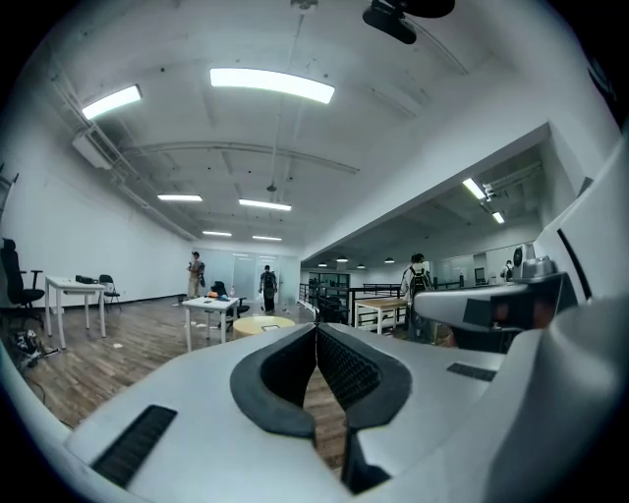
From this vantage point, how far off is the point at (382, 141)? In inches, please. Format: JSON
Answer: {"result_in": 83.5}
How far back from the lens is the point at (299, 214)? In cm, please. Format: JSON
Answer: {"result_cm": 578.3}
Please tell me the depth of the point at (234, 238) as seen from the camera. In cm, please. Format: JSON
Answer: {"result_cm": 624.5}
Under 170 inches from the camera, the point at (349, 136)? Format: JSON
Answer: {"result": true}
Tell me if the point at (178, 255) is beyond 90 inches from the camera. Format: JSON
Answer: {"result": true}
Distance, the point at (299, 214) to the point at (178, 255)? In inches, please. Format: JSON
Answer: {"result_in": 211.4}
